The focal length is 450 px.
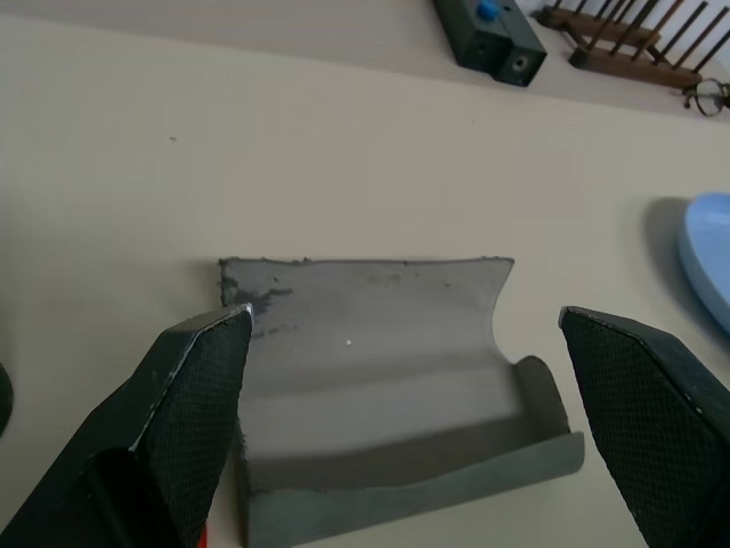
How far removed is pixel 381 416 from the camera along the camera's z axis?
0.669 ft

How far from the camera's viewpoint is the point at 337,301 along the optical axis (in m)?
0.229

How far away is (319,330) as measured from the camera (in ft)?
0.718

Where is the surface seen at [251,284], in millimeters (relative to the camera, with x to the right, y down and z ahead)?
(-54, 4, 212)

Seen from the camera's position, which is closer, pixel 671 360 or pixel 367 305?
pixel 671 360

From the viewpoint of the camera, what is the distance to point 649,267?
1.114 feet

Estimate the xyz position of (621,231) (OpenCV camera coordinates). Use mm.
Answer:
(205, -37, 357)

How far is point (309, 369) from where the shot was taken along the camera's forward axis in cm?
20.6

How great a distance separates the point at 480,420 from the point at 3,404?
0.644ft

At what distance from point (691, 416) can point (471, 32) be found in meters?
0.455

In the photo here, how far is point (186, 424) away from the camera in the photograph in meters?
0.069

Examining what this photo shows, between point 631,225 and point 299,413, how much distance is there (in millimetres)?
319

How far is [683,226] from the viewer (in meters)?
0.349

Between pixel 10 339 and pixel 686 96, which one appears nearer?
pixel 10 339

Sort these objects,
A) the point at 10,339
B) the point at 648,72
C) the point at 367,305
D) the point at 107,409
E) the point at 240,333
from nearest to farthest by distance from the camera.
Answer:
the point at 107,409
the point at 240,333
the point at 10,339
the point at 367,305
the point at 648,72

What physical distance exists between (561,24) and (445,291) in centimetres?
51.6

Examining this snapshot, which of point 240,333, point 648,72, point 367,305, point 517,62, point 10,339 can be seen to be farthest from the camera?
point 648,72

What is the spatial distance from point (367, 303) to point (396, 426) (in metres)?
0.065

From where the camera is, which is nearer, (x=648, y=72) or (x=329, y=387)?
(x=329, y=387)

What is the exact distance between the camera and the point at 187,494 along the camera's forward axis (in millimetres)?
68

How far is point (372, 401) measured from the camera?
0.207 m

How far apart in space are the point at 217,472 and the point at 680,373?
0.078 metres

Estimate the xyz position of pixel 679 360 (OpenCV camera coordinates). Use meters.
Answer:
(0.049, 0.013, 0.070)
